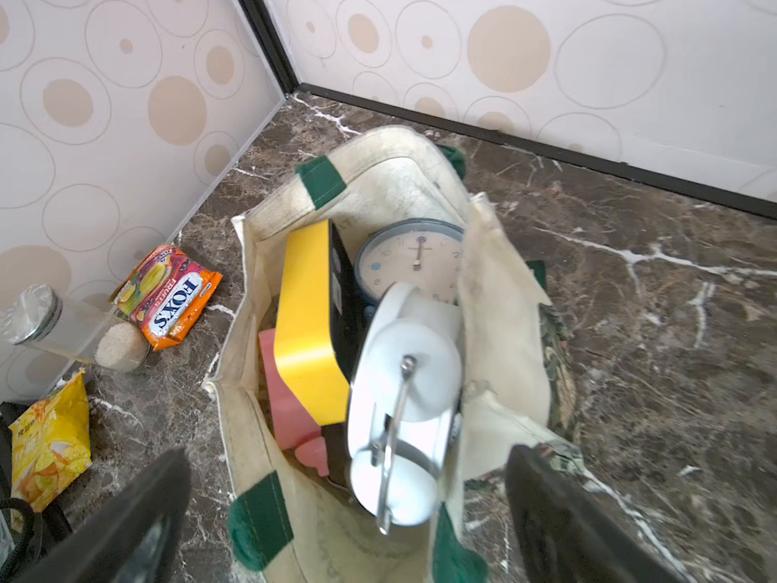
TCP to the white alarm clock at pixel [406, 390] along tool axis = 62 millimeters
fingertip proximity the gray clock at pixel [414, 264] or the canvas bag at pixel [388, 178] = The gray clock
the yellow clock at pixel [307, 325] forward separation from fingertips along the tool axis = 137 millimeters
